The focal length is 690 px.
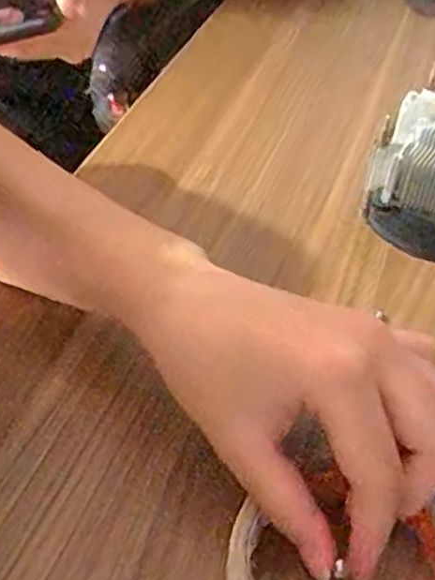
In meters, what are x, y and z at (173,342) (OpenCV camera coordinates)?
(-0.016, 0.021, 0.255)

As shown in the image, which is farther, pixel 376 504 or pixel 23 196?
pixel 23 196

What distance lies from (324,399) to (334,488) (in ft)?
0.11

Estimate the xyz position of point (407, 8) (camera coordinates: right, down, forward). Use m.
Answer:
(0.168, -0.244, 0.651)

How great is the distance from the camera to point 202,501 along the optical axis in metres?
0.27

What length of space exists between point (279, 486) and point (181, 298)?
0.08 metres

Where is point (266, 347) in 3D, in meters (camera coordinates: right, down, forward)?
(0.016, 0.020, 0.227)

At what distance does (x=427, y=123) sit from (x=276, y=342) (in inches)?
7.99

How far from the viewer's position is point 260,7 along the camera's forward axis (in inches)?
28.52

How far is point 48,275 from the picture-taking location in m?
0.30

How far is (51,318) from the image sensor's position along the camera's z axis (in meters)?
0.33

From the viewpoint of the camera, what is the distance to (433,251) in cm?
38.9

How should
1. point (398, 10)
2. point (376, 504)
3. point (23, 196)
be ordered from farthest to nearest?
point (398, 10)
point (23, 196)
point (376, 504)

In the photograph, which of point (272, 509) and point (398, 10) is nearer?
point (272, 509)

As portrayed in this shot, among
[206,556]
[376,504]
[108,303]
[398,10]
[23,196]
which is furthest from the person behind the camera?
[398,10]

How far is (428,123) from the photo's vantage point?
0.38 metres

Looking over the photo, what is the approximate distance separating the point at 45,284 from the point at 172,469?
10.0 centimetres

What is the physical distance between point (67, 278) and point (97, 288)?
2.2cm

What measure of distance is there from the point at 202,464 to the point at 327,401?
3.17 inches

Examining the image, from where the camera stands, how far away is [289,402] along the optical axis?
227 millimetres

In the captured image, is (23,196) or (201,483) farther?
(23,196)

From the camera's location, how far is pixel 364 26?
0.68 m

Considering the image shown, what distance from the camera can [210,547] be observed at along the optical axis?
0.825 ft
